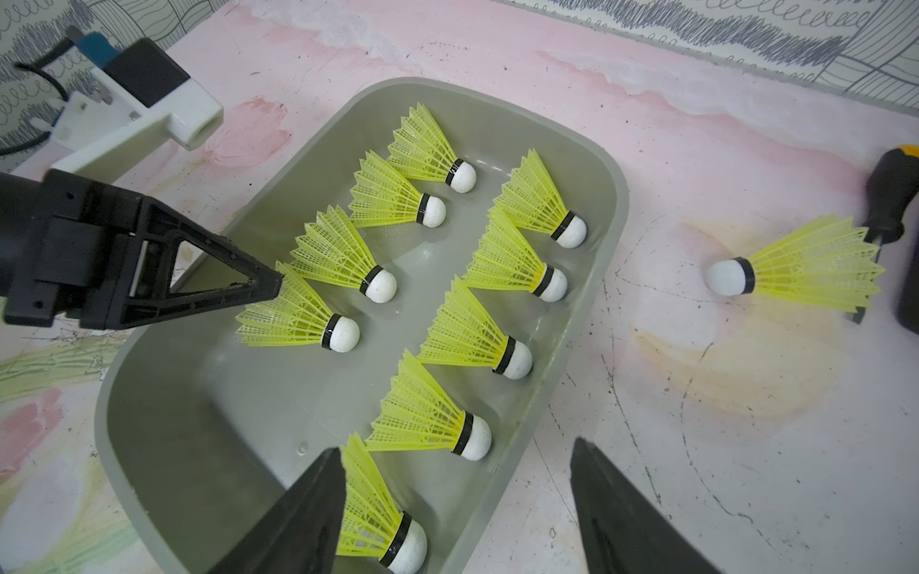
gripper tip distance to the storage box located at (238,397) - 0.242 m
side shift to align with the shuttlecocks - right 0.004 m
TCP approach offset of the shuttlecocks - 0.113 m
